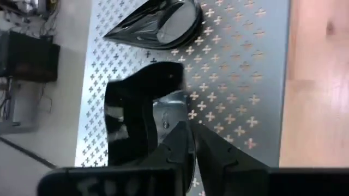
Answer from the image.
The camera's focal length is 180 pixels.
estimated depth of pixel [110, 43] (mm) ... 212
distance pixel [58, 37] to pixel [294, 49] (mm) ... 2689
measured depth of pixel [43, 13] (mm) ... 2354
